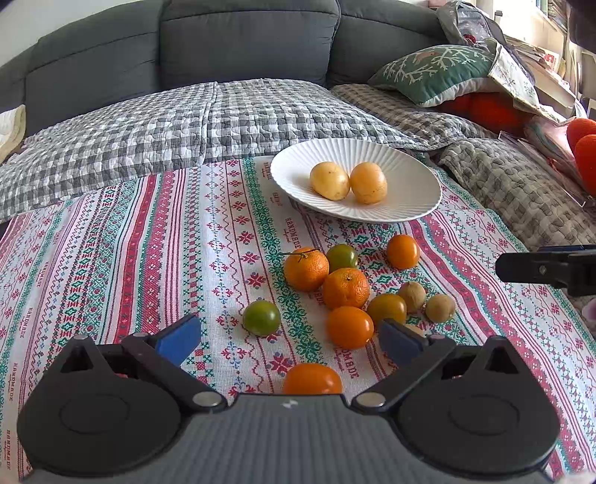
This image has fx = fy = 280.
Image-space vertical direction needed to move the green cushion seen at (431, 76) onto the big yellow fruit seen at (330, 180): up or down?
down
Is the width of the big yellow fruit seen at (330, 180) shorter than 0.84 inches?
Nope
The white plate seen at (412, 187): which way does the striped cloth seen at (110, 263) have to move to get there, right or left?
right
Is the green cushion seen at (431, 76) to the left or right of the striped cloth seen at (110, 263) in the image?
right
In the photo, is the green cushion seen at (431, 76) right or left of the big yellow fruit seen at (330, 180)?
right
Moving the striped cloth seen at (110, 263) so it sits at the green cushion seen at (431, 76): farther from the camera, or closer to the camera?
farther
